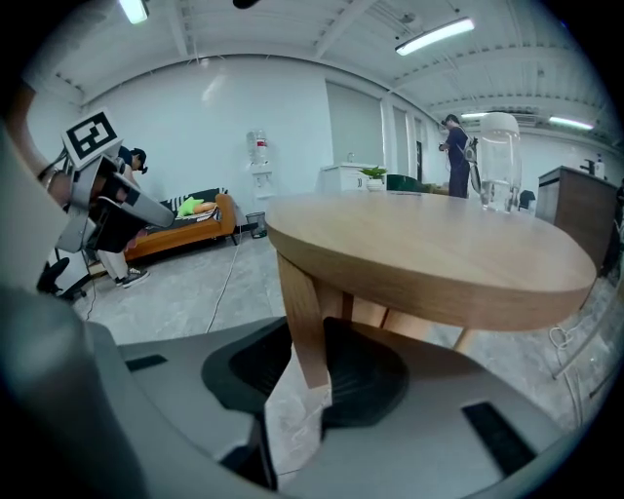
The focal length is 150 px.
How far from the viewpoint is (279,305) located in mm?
622

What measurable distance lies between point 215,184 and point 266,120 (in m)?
1.119

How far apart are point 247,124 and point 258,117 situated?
192mm

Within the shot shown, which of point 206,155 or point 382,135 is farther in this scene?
point 382,135

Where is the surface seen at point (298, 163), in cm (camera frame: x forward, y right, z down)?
(198.6, -17.5, -123.1)

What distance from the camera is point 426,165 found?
3.333 m

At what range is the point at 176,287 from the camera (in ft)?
2.466

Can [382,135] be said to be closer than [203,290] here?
No

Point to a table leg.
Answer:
(304, 322)

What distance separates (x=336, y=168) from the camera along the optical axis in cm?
183.4

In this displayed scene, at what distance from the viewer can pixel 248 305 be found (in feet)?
2.061

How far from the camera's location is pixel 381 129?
8.249ft

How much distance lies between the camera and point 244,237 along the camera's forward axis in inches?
66.64

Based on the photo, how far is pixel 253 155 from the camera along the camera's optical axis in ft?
5.131

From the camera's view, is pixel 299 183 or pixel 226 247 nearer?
pixel 226 247

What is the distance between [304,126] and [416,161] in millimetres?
3387

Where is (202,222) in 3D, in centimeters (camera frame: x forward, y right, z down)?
(115.5, -98.9, -22.0)

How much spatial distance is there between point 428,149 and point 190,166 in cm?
553.8
